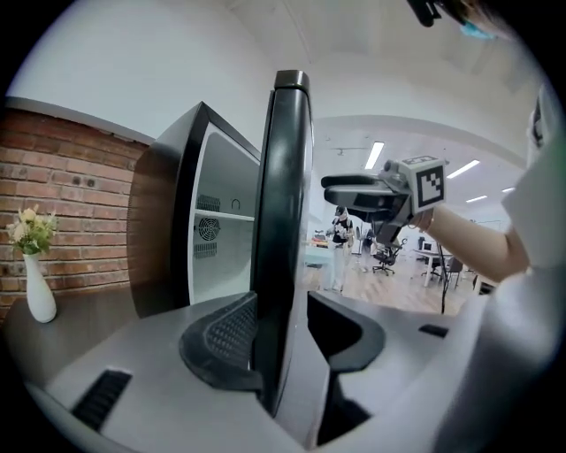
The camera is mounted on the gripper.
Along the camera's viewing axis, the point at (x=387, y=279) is 2.8m out.
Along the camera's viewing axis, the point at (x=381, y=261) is 3.5m out.
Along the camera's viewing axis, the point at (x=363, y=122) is 1.0m out.
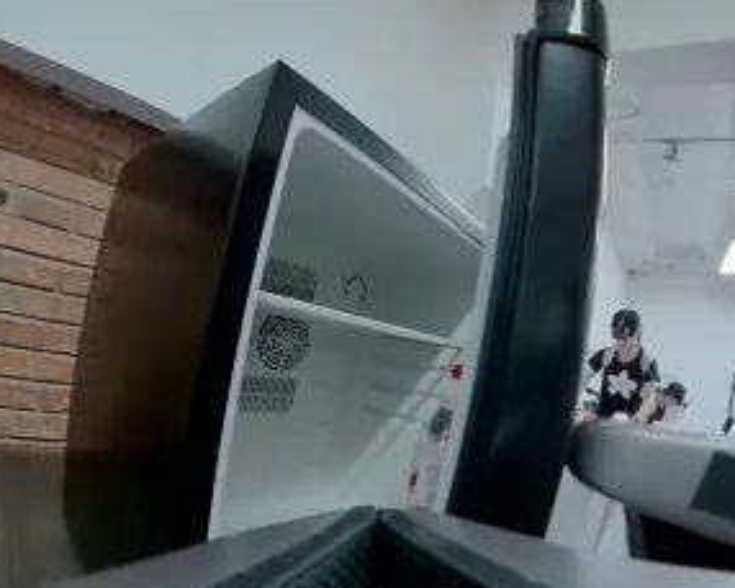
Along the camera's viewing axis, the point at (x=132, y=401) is 0.3m out.
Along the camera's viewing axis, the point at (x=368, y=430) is 0.6m out.
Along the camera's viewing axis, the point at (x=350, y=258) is 0.6m out.
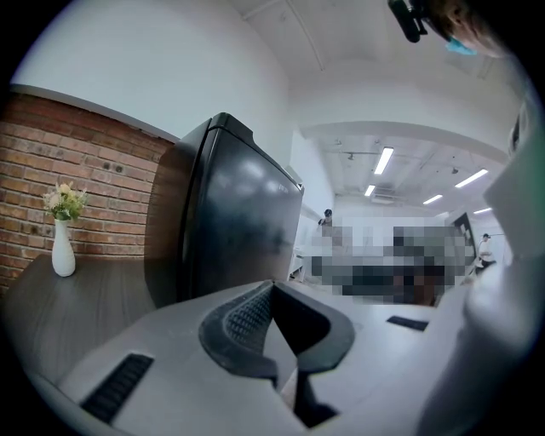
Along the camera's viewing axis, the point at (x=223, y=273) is 0.2m out.
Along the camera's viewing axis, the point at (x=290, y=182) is 0.4m out.
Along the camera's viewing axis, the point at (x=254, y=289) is 0.1m out.
